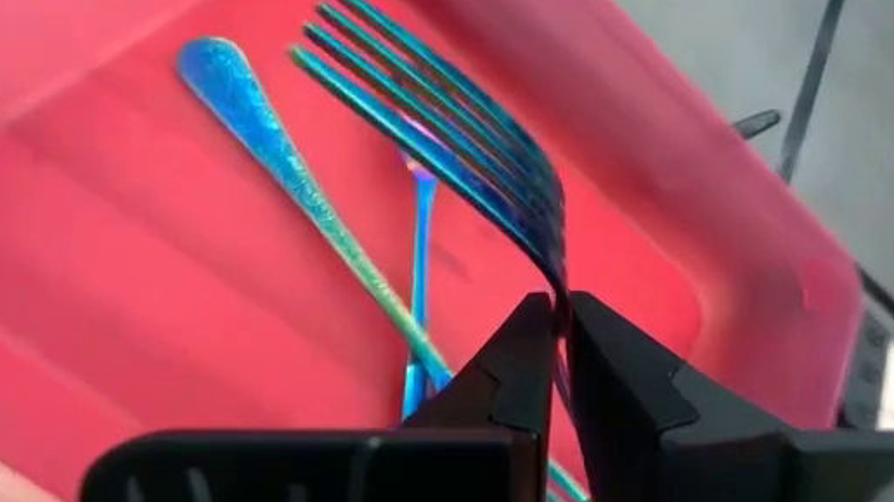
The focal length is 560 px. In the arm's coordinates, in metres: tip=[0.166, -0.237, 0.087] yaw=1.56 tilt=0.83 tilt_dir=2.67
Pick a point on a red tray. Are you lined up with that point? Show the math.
Red tray: pixel (116, 317)
Going straight down, the gripper lands at: (423, 358)
Error right in the picture ≈ -0.087 m
Error up in the picture ≈ 0.007 m
Picture right, in the arm's axes = (cos(yaw), sin(yaw)) = (cos(1.56), sin(1.56)) = (0.011, 1.000)
Picture up, in the arm's axes = (-sin(yaw), cos(yaw)) = (-1.000, 0.011)
Move = error right × picture right + error up × picture up = -0.087 × (0.011, 1.000) + 0.007 × (-1.000, 0.011) = (-0.008, -0.087) m
Target = tip + move = (0.166, -0.237) + (-0.008, -0.087) = (0.158, -0.324) m
Length of the move = √((-0.008)² + (-0.087)²) = 0.087 m
Lined up (within 0.02 m)? 0.087 ≥ 0.02, so no
